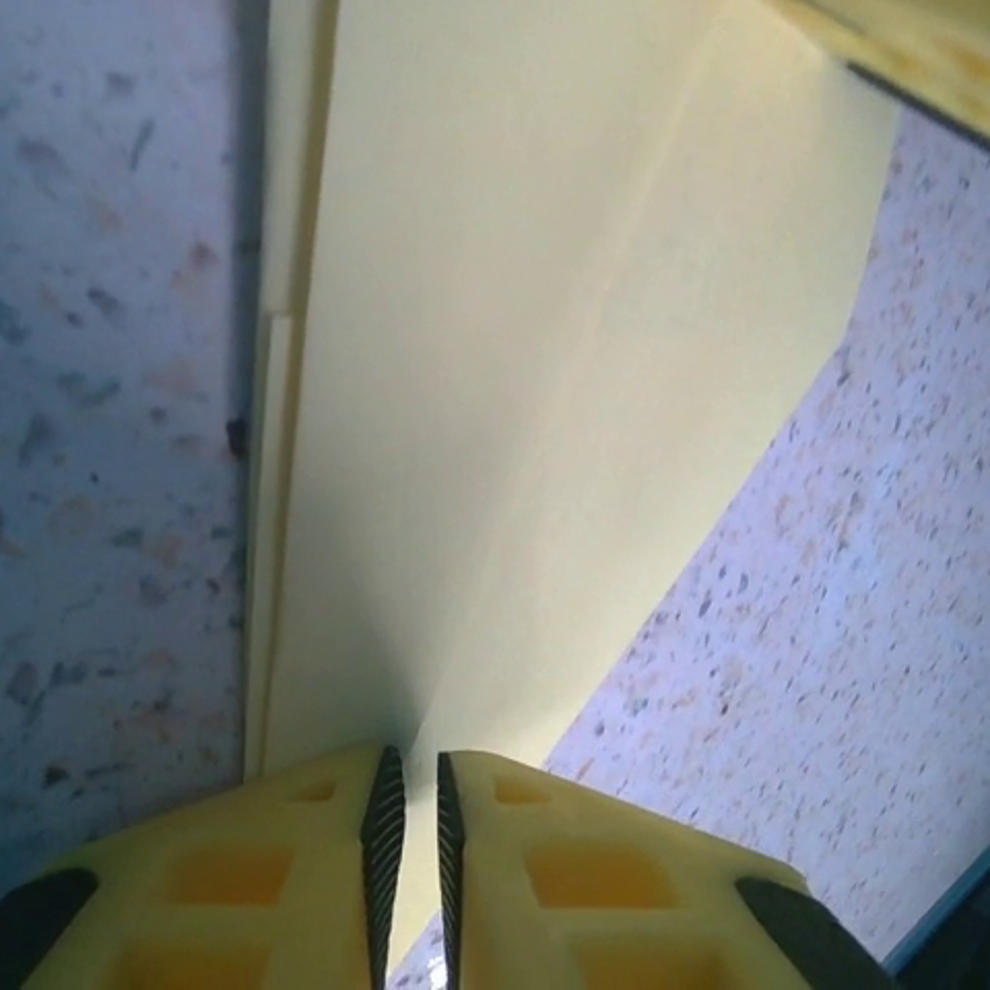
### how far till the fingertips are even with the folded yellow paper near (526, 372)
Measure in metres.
Approx. 0.015 metres

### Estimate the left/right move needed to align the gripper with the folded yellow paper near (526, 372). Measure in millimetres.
Right: 12 millimetres

